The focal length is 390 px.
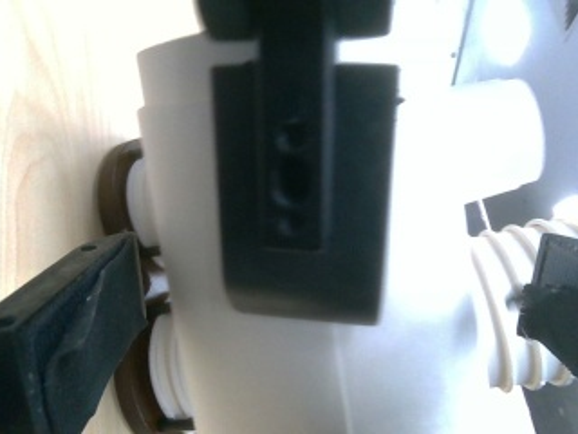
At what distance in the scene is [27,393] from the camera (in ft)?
0.176

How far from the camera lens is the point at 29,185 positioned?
194 mm

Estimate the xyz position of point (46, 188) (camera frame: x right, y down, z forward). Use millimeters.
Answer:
(-125, -14, 203)

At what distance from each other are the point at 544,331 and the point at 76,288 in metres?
0.090

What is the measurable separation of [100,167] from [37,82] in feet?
0.184

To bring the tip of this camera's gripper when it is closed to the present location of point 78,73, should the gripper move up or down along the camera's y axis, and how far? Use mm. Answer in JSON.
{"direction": "up", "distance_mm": 96}

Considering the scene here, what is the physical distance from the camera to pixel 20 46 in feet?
0.680

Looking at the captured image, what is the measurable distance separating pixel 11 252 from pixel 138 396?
10.0 centimetres

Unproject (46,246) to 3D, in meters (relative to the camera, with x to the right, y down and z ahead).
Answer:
(-0.120, 0.015, 0.195)

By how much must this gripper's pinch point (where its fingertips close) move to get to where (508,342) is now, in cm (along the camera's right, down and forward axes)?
(9.4, 5.4, 7.2)

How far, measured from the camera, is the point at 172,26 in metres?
0.387

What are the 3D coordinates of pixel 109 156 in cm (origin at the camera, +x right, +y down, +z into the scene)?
(-11.1, -3.8, 24.5)

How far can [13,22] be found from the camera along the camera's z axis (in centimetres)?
20.6

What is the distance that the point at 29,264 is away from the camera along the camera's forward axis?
7.27 inches

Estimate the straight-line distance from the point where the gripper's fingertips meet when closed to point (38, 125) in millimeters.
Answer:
179

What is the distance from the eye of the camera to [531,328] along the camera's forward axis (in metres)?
0.082

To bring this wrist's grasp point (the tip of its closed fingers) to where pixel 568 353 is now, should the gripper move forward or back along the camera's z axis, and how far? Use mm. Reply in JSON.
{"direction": "back", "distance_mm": 38}

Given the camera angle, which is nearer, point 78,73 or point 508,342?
point 508,342

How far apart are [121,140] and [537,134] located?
0.254 meters

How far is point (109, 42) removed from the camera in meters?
0.281

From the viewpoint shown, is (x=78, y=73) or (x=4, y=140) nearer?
(x=4, y=140)

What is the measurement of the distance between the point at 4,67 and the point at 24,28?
0.109ft

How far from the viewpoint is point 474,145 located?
0.199 metres

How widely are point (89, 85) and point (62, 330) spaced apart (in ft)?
0.771
